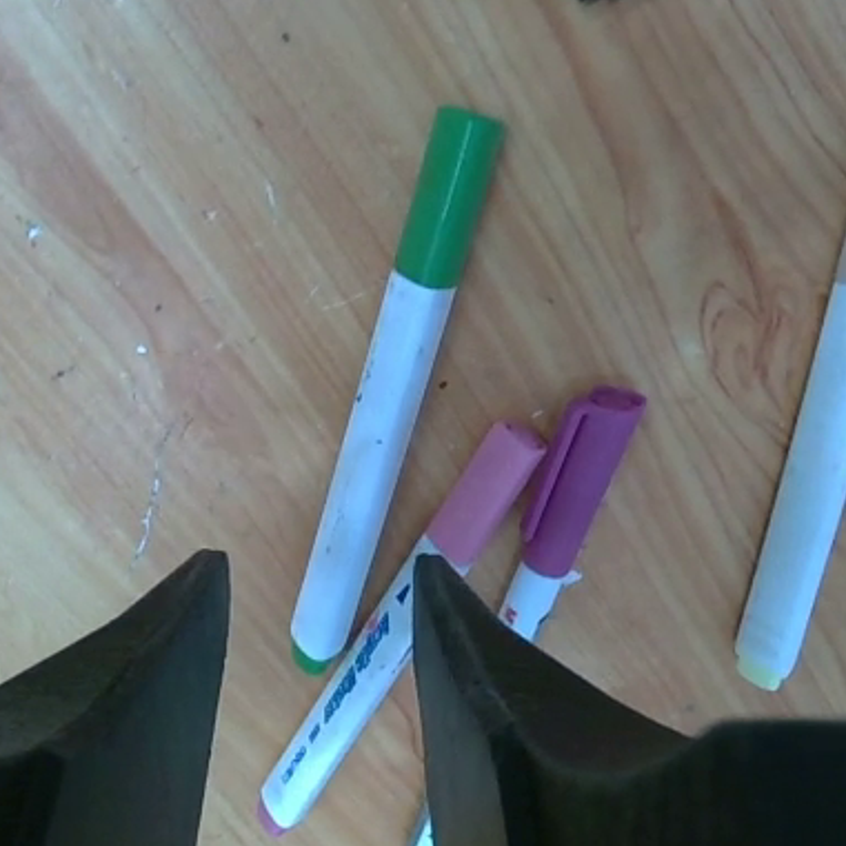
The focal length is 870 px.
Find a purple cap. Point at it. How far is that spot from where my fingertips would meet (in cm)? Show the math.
Where the fingertips would meet: pixel (318, 576), depth ~ 14.9 cm
Purple cap: pixel (596, 429), depth ~ 16.9 cm
Ahead = object depth - fingertip depth = 16.9 - 14.9 = 2.0 cm
Right of the fingertips ~ 5.4 cm
Down from the fingertips ~ -2.6 cm
Straight-line distance = sqrt(ahead**2 + right**2 + down**2) = sqrt(2.0**2 + 5.4**2 + (-2.6)**2) = 6.3 cm
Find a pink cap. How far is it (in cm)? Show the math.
Location: (498, 474)
Edges: (461, 478), (508, 507)
Size in pixels = sqrt((508 - 461)**2 + (507 - 478)**2) = 55 px
Real size ~ 1.1 cm
Distance = focal length * real size / size in pixels = 870 * 1.1 / 55 = 17.4 cm
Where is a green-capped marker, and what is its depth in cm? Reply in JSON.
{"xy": [458, 167], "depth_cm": 14.9}
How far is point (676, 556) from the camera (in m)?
0.194
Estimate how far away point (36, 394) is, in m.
0.179
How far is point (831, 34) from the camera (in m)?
0.148
